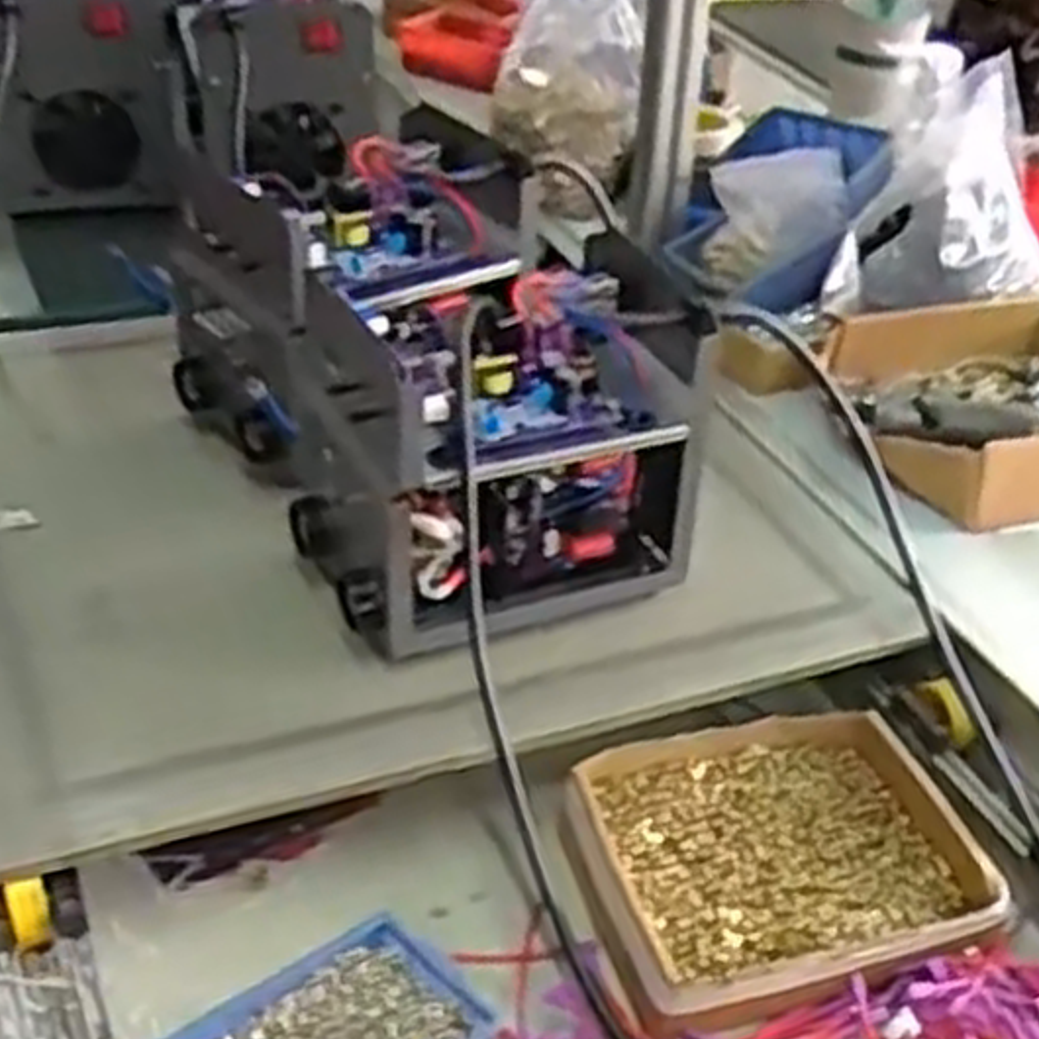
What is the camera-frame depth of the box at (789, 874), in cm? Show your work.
Edges: (591, 925), (947, 800)
Physical size across the view ≈ 22.3 cm
Apparent size = √((947 − 591)² + (925 − 800)²) = 377 px
Focal length ≈ 1480 px
Distance from the camera = focal length × physical size ÷ apparent size = 1480 × 22.3 ÷ 377 = 87.5 cm
